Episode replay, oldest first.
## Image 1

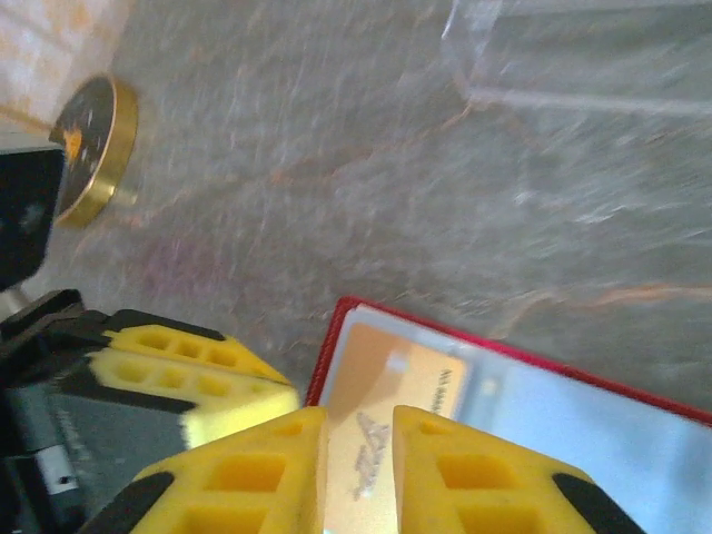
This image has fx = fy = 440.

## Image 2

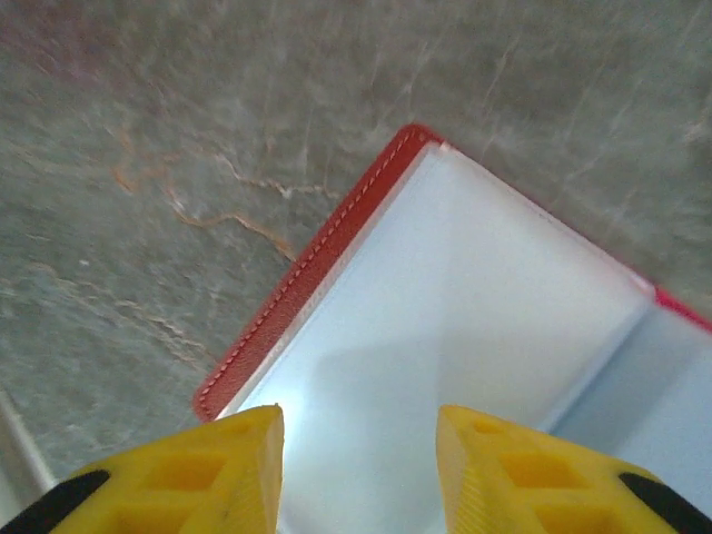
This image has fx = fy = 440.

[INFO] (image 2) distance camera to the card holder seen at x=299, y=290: 124mm
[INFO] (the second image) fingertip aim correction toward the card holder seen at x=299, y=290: 18mm left, 11mm up
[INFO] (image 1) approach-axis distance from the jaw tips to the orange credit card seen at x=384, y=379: 72mm
